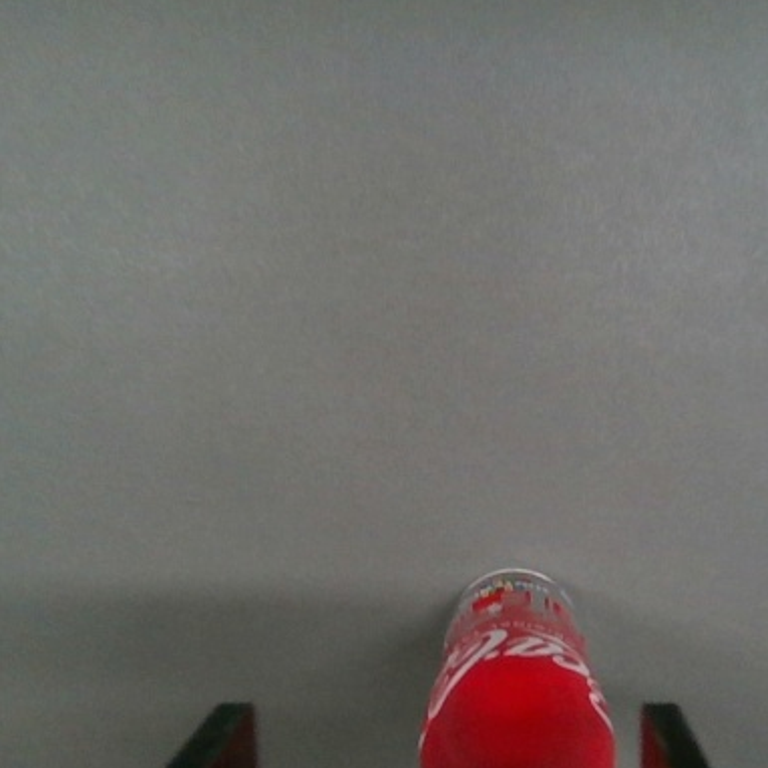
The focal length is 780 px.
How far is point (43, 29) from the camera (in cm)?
29.6
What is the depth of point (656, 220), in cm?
29.8
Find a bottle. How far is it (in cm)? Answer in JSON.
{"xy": [513, 752], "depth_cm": 17.3}
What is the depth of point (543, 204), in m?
0.30
